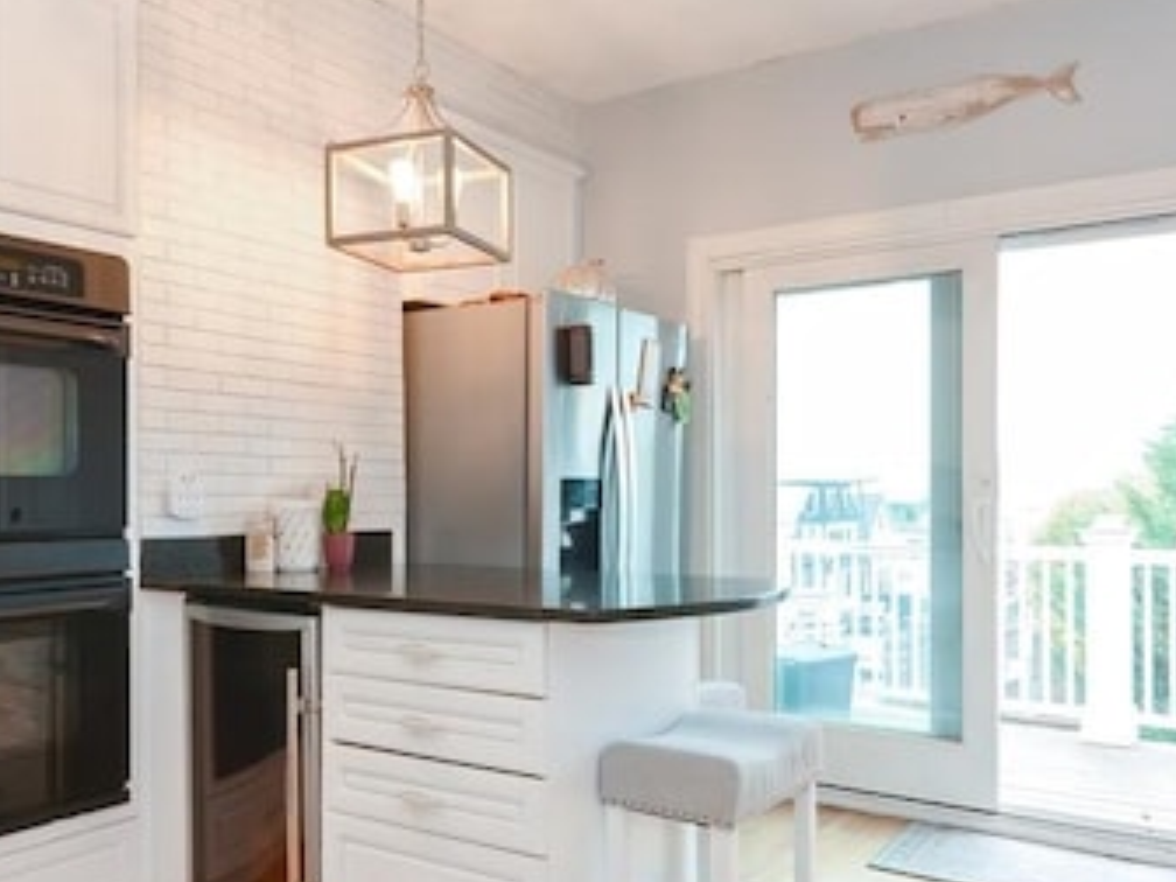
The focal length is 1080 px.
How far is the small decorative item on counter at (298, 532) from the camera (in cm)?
310.2
